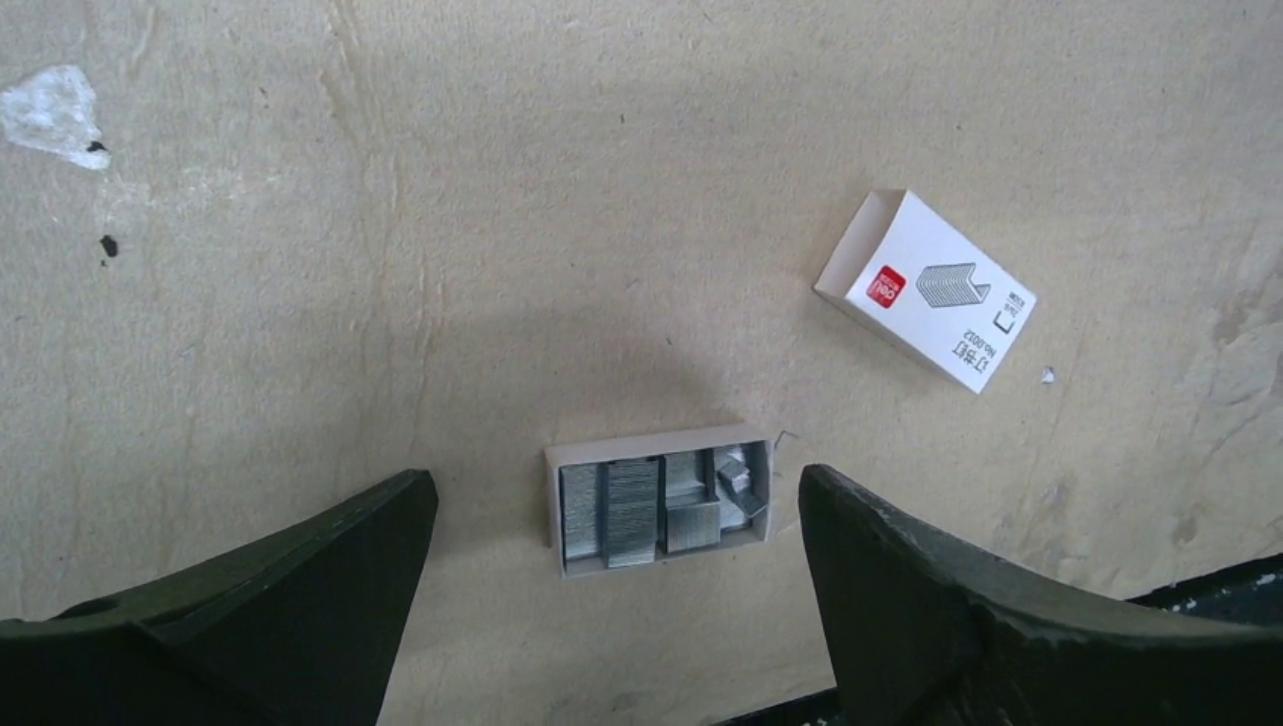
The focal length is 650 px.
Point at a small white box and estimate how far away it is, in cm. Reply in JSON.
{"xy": [911, 279], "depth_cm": 15.9}
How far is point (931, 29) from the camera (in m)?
0.162
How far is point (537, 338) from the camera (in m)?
0.152
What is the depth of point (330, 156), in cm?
13.0
